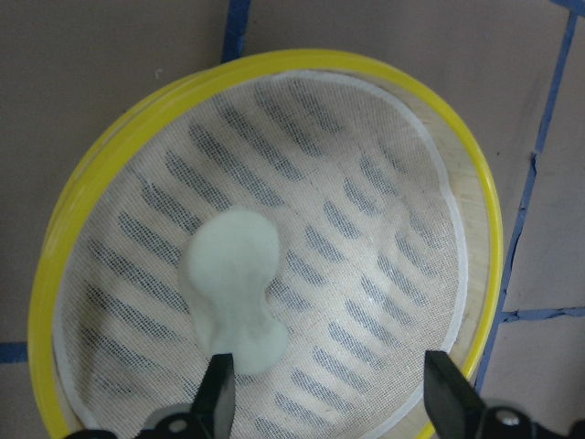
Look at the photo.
Operator: Looking at this photo, is the surface at (138, 91) or the surface at (420, 402) farther from where the picture was taken?
Robot: The surface at (420, 402).
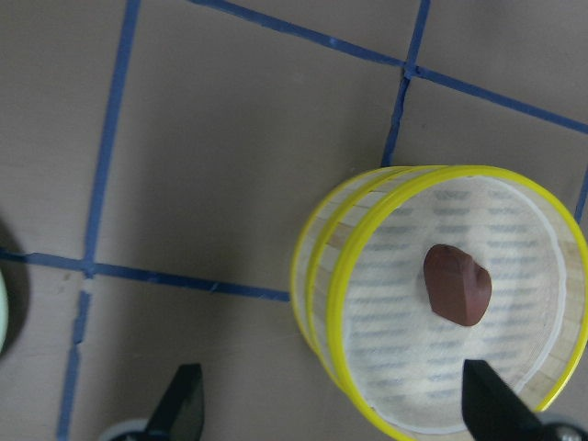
Operator: Looking at this photo, is the surface at (367, 367) or the surface at (327, 171) farther from where the picture was taken?
Robot: The surface at (327, 171).
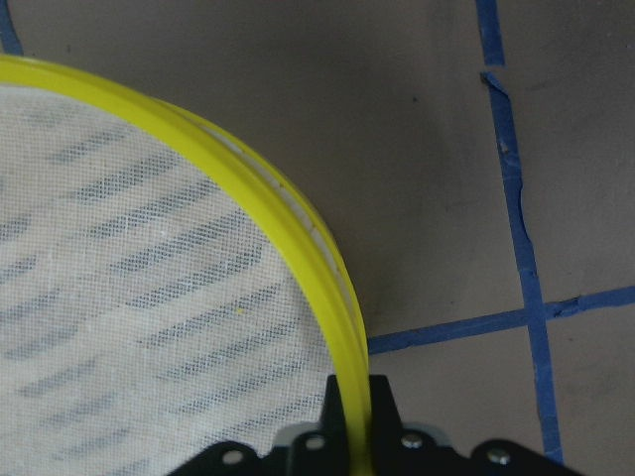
Operator: Looking at this photo, is the surface at (243, 225) or the surface at (451, 191) farther from where the picture was taken?
Robot: The surface at (451, 191).
